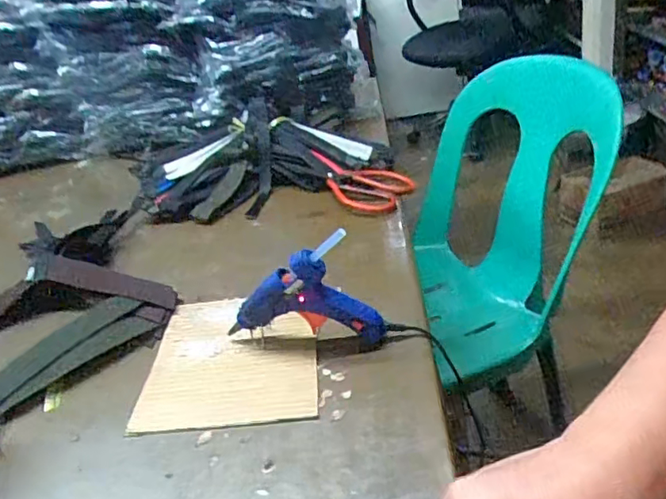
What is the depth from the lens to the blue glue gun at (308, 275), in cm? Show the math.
Edge pixels: (230, 328), (387, 328)
Physical span across the line of sight: about 13.8 cm
Span in pixels = 387 - 230 = 157 px
Focal length: about 570 px
Depth = focal length * physical span / span in pixels = 570 * 13.8 / 157 = 50.1 cm
